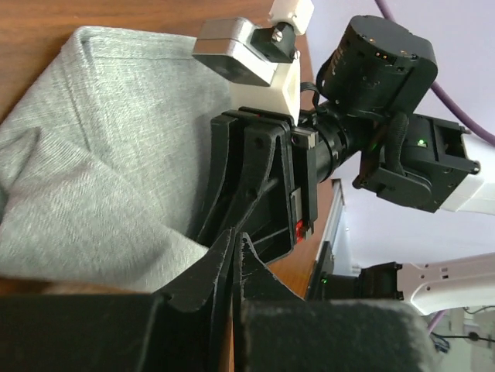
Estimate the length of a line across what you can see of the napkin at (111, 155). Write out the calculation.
Physical size ~ 14.0 cm
Edge pixels: (97, 283), (126, 29)
Apparent size = sqrt((126 - 97)**2 + (283 - 29)**2) = 256 px
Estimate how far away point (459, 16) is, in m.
0.492
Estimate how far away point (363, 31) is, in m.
0.198
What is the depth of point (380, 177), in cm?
24.3
